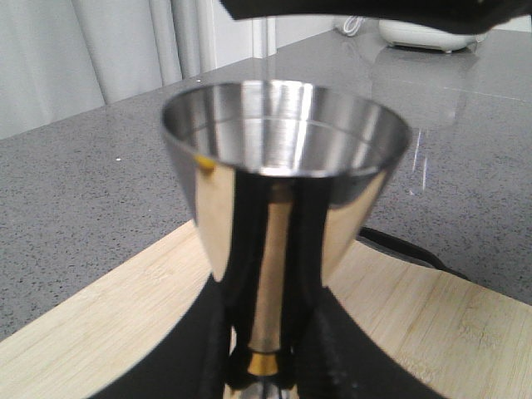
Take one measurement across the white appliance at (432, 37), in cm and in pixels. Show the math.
Physical size ≈ 18.8 cm
Endpoints: (379, 31), (471, 43)
Size in pixels = √((471 − 379)² + (43 − 31)²) = 93 px
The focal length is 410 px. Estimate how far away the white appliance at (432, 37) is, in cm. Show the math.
Depth = focal length × physical size / size in pixels = 410 × 18.8 / 93 = 82.9 cm
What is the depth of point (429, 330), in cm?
23.2
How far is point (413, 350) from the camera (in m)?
0.22
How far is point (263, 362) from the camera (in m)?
0.09
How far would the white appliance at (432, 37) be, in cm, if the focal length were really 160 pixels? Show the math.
Depth = focal length × physical size / size in pixels = 160 × 18.8 / 93 = 32.3 cm
